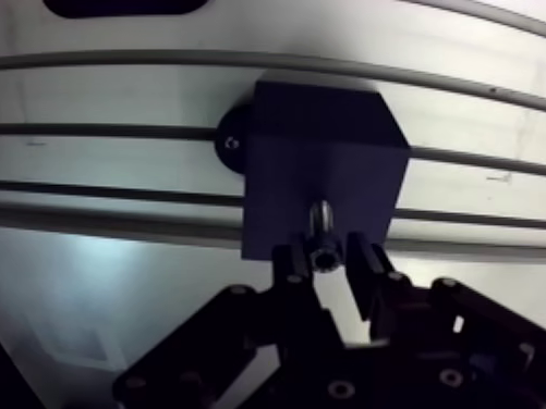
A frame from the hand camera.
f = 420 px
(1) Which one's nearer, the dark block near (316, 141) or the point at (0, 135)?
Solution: dark block near (316, 141)
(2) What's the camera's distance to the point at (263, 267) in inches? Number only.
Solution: 12.2
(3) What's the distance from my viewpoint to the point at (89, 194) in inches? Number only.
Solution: 11.2
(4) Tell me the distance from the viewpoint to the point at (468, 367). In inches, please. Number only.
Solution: 3.3
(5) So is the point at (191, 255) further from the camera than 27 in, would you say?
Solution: No
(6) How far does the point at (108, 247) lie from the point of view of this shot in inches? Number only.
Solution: 11.7
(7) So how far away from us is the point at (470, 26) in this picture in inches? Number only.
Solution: 8.2
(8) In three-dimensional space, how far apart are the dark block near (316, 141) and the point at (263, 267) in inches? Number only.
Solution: 5.9
